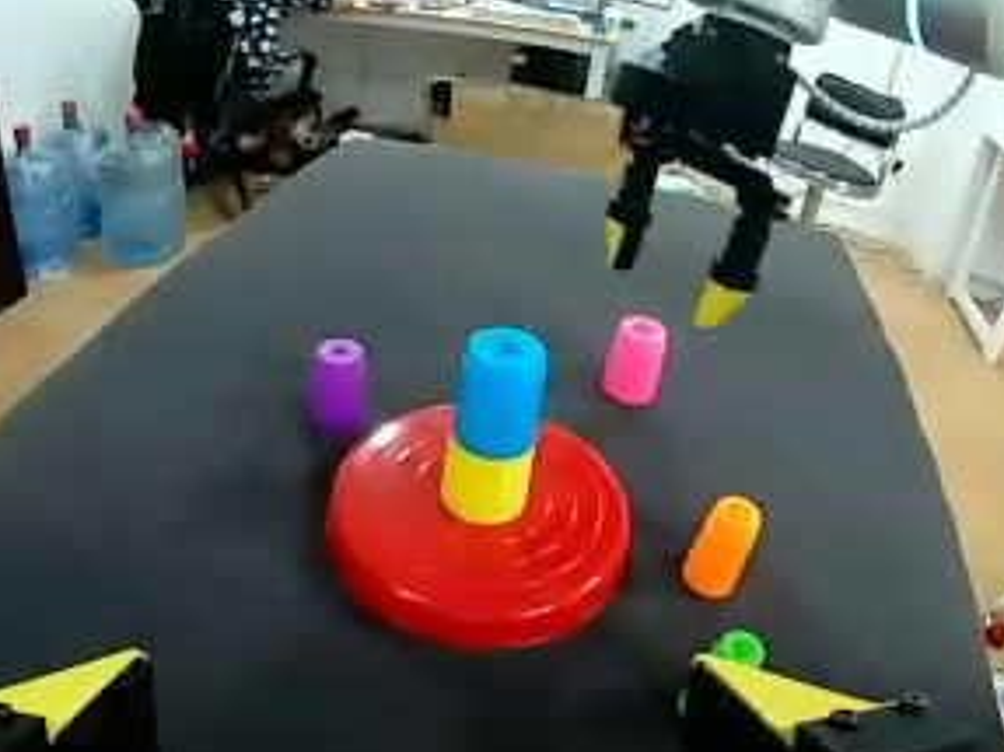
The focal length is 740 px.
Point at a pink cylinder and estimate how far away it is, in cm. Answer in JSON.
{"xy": [641, 344], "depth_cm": 50.4}
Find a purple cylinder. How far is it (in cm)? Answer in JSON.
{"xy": [337, 365], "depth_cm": 45.6}
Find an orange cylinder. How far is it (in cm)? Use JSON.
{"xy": [718, 554], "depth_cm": 37.0}
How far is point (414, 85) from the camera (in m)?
2.812
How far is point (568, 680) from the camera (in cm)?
34.0
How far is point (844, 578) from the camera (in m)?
0.396
